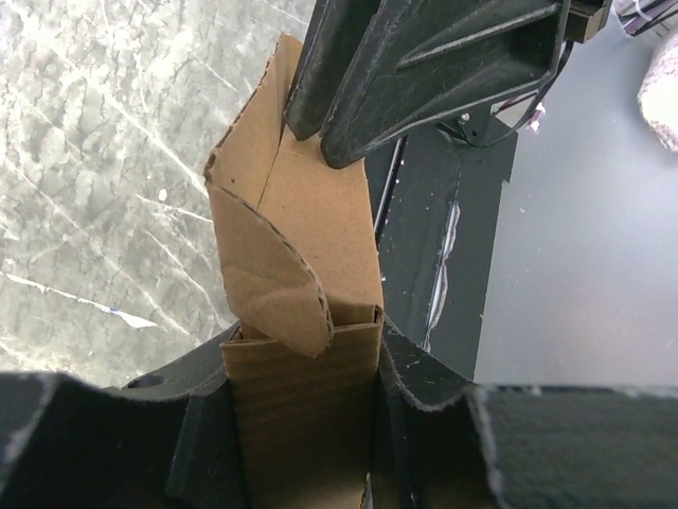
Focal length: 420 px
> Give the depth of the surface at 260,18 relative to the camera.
353 mm
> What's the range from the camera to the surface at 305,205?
107 mm
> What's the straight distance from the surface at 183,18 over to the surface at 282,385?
340 mm
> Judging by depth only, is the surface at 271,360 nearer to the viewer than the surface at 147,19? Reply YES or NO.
YES
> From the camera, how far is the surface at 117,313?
261 mm
